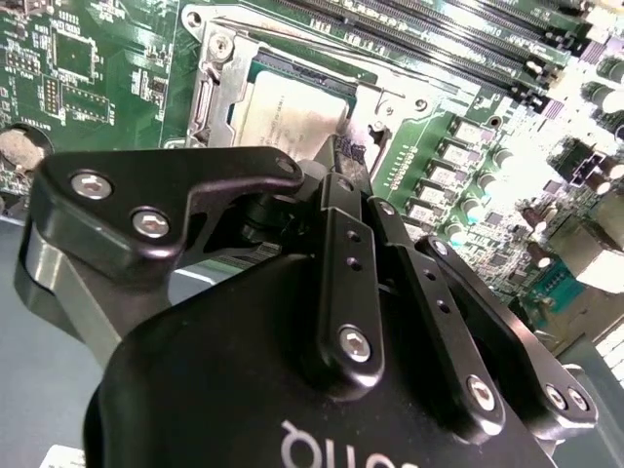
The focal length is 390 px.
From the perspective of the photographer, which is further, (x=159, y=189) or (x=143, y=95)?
(x=143, y=95)

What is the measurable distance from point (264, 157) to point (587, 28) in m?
0.118

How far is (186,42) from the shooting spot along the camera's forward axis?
0.152 m

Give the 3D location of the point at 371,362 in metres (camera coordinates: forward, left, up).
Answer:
(0.068, -0.011, -0.023)

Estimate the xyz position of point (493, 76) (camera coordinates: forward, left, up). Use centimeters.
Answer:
(15.1, -7.2, 6.1)

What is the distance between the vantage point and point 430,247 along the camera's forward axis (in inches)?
5.00

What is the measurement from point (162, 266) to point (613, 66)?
178mm

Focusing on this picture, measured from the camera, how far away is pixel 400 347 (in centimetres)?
8.5

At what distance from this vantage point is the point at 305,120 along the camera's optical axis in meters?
0.159

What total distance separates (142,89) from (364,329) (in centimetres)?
14.5

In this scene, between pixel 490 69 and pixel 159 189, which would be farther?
pixel 490 69

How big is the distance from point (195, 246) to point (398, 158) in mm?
107

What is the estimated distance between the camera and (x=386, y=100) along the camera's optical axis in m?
0.154

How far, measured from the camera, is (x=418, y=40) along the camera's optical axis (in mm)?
146

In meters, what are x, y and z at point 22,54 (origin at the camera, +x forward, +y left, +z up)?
(0.159, 0.119, 0.074)

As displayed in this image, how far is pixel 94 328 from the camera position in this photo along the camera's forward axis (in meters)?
0.069

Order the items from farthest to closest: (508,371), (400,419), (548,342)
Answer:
(548,342), (508,371), (400,419)

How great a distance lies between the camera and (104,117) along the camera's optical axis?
17.2 cm

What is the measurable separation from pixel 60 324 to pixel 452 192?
0.161m

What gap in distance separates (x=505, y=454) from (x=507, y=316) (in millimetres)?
47

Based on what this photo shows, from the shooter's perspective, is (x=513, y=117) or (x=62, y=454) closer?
(x=62, y=454)

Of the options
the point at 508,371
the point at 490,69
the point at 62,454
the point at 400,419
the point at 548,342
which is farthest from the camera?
the point at 548,342

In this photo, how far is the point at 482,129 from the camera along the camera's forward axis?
0.158 m
